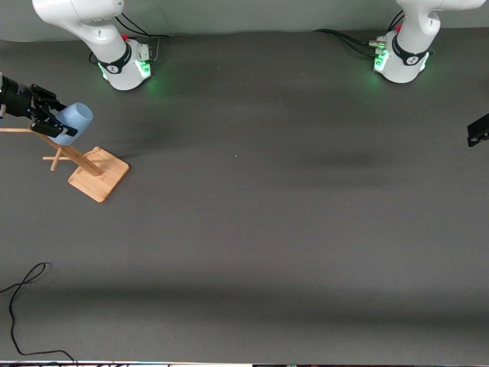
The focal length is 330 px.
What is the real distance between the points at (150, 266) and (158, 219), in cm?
15.1
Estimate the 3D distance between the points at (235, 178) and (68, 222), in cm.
56.6
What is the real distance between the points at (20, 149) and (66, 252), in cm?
44.4
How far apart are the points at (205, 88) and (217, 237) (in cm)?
56.7
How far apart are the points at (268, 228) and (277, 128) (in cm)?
36.0
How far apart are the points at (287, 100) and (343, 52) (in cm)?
31.4
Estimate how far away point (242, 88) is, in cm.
123.6
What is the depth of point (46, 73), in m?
1.313
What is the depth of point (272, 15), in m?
1.278
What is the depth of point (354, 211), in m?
1.064
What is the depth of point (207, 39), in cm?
133.4
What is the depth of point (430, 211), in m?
1.052
